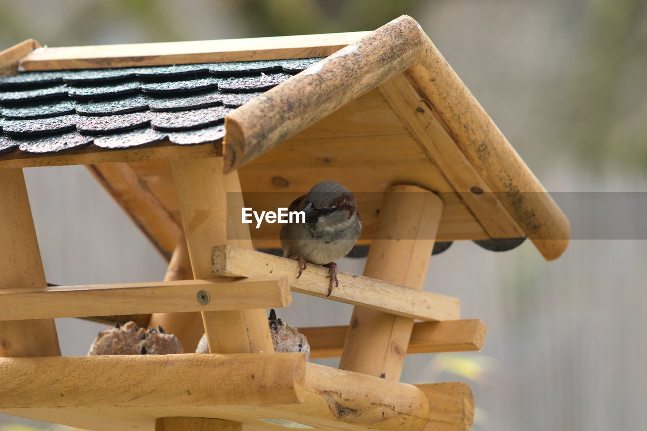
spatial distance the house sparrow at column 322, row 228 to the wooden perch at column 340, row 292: 2.3 inches
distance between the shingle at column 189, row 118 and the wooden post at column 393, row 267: 13.9 inches
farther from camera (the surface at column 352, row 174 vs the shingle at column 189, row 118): the surface at column 352, row 174
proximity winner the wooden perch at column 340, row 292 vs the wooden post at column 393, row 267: the wooden perch
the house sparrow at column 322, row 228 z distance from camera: 34.6 inches
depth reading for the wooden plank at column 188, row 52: 37.4 inches
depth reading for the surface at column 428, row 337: 41.7 inches
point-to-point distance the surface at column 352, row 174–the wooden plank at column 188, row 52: 8.3 inches
